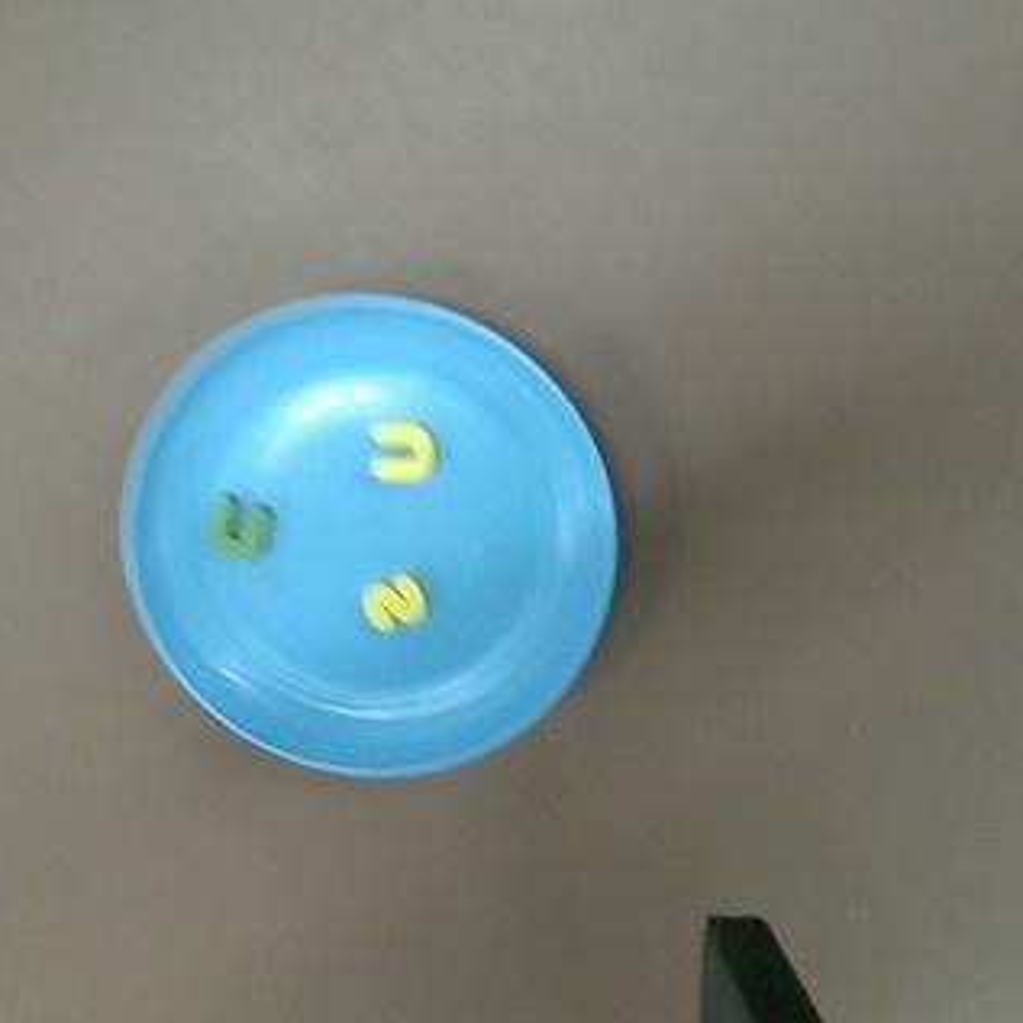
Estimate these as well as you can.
What's the distance from my viewpoint to the blue plate, in centimetres? Leave out the unit.
51.4
For my lab report, what is the width of the blue plate, in centimetres? Leave out the unit.
19.8
